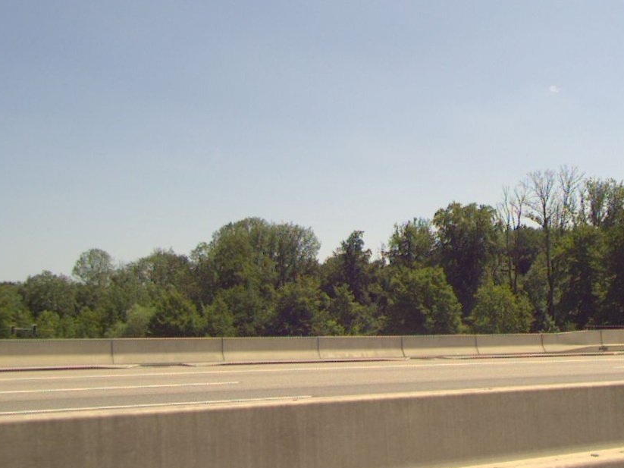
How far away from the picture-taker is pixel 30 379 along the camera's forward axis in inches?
352

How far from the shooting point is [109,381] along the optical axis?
15.4 metres

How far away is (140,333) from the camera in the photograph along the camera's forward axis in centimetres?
2344

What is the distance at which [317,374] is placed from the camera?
56.2ft

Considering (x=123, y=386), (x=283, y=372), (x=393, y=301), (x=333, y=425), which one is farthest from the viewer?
(x=393, y=301)

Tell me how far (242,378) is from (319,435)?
39.5 ft

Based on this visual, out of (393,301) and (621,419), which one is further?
(393,301)

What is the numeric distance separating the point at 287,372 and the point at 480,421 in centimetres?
1280

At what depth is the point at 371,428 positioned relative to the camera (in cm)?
455

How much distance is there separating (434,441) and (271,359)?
1911 centimetres

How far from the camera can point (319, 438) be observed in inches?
171

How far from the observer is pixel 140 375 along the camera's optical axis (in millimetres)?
17341

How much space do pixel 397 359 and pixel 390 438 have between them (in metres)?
19.4

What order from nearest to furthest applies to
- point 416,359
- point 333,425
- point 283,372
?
point 333,425 → point 283,372 → point 416,359

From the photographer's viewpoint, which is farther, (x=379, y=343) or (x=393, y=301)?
(x=393, y=301)

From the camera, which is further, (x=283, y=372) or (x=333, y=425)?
(x=283, y=372)

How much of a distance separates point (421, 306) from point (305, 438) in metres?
74.4

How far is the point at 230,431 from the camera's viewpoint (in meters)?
4.11

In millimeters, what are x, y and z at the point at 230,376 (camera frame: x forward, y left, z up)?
(16578, 1800, -3051)

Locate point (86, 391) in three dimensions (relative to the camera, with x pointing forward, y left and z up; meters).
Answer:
(13.51, 4.01, -2.72)

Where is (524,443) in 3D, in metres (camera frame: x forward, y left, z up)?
(5.05, -1.49, -1.41)

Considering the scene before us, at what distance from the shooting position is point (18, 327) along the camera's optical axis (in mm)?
8956

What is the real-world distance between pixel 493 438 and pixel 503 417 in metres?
0.16
